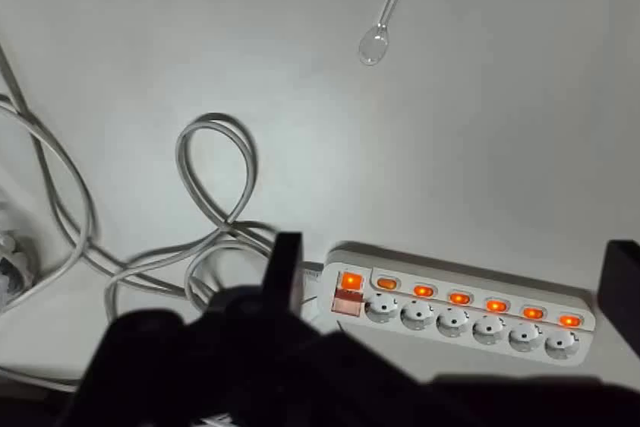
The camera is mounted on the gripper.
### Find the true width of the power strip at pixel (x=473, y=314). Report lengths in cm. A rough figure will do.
9

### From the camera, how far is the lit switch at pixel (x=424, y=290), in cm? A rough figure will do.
63

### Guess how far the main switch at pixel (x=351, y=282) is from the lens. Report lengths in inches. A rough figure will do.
25

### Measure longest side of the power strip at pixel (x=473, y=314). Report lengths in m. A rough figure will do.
0.32

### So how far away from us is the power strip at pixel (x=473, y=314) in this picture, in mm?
636

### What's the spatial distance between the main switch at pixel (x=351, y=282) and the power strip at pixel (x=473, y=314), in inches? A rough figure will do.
6

